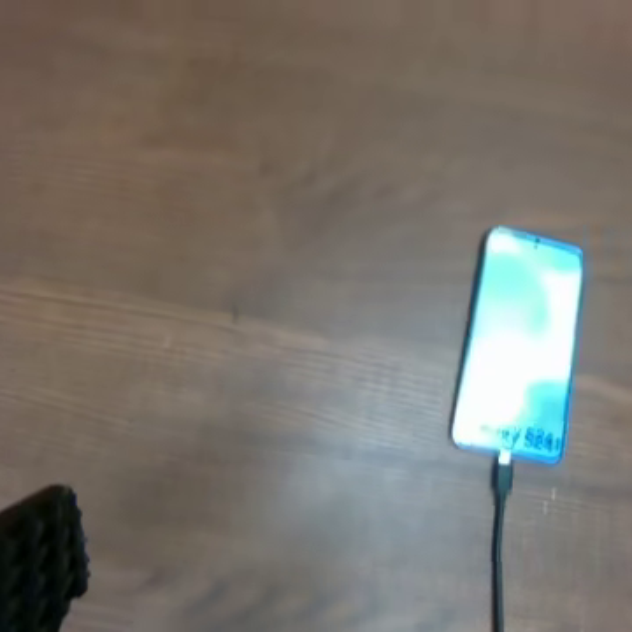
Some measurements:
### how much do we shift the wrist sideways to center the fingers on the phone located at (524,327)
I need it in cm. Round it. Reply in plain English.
Seen from the wrist camera, the phone located at (524,327) is offset from the fingertips by 11 cm to the right.

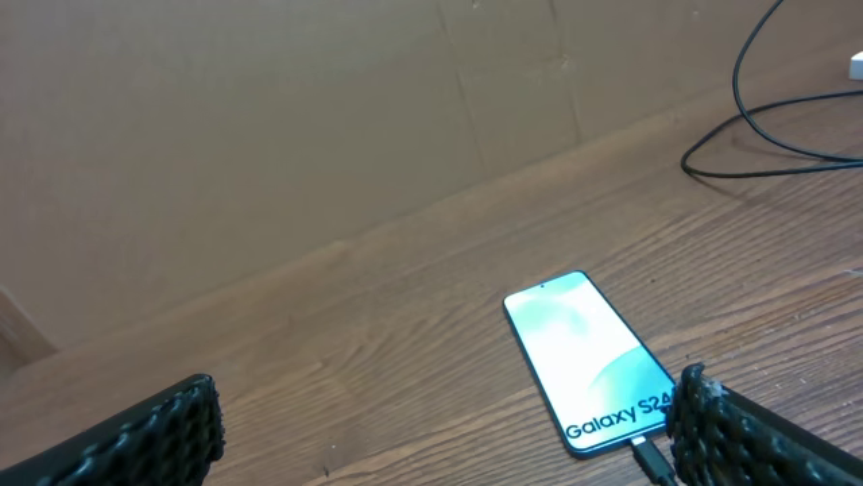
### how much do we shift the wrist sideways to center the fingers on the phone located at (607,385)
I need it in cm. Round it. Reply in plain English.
Seen from the wrist camera, the phone located at (607,385) is offset from the fingertips by 11 cm to the right.

